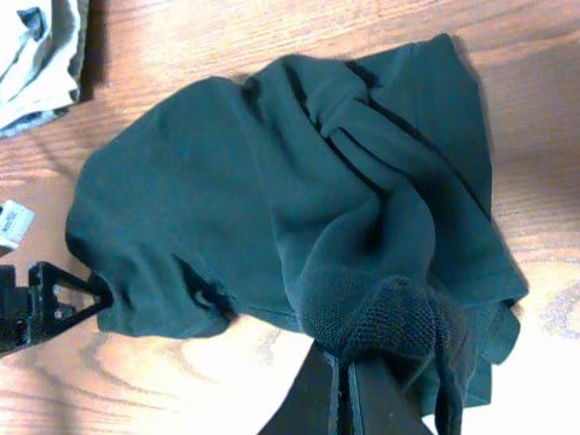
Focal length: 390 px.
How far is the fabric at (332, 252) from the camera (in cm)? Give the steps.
True span: about 35.2 cm
Endpoints: (114, 304), (489, 216)
Span in pixels = sqrt((489 - 114)^2 + (304 - 216)^2) = 385 px
Depth = focal length * true span / span in pixels = 390 * 35.2 / 385 = 35.7 cm
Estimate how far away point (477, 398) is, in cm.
28.2
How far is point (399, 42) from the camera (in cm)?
36.8
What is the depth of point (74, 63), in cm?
46.5
